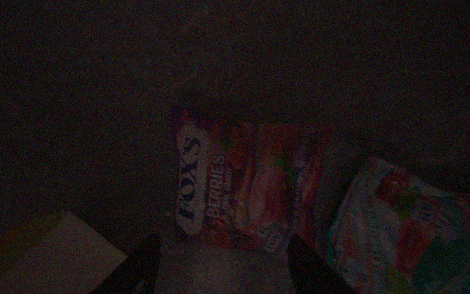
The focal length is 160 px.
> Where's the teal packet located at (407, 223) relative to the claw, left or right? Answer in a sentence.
In the photo, the teal packet located at (407, 223) is found to the right of the gripper.
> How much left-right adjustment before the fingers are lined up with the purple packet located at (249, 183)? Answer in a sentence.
The lateral offset of the purple packet located at (249, 183) from the gripper fingertips is 2.3 cm to the right.
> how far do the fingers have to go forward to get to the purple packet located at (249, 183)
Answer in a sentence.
Along the gripper's pointing direction, the purple packet located at (249, 183) lies ahead of the fingertips by 5.4 cm.
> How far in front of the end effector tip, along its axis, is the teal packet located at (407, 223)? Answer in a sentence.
To be level with the teal packet located at (407, 223), the gripper must still advance 3.2 cm.
